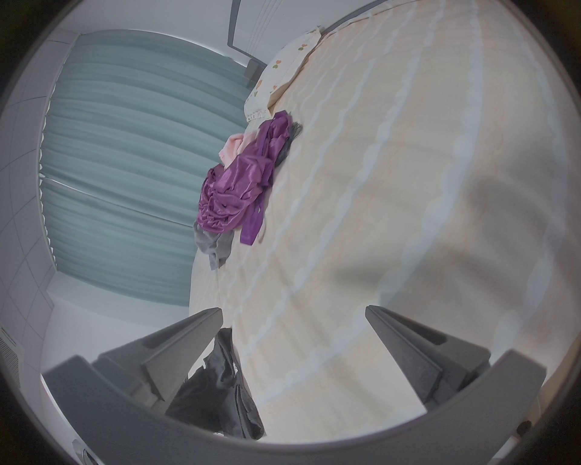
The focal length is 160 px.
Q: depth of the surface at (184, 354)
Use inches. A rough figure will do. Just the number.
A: 2
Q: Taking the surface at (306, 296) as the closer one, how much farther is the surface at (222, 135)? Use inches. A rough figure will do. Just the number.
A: 43
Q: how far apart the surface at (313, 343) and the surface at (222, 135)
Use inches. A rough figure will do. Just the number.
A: 64
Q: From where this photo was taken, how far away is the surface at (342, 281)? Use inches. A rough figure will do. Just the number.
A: 5
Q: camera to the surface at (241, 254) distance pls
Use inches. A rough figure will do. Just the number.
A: 13
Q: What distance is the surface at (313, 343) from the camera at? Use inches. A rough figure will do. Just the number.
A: 5
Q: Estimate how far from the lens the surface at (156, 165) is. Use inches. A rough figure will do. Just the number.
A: 44
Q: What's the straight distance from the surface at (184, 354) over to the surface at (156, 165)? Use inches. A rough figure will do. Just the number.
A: 69
